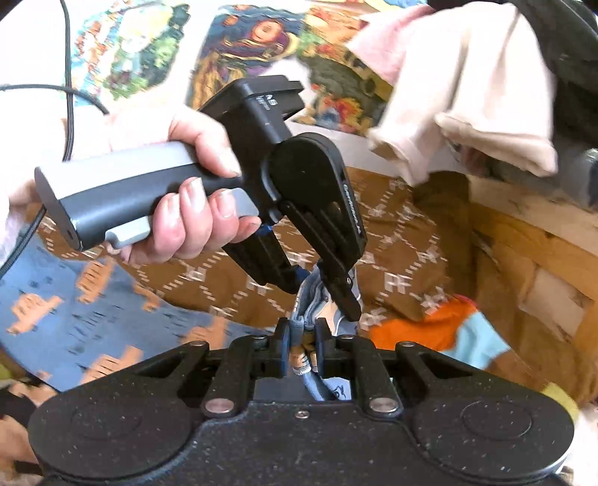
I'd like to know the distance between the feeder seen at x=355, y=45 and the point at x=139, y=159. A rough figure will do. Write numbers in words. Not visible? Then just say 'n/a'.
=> n/a
Which one is closer up, the point at x=520, y=240 or the point at x=256, y=126?
=> The point at x=256, y=126
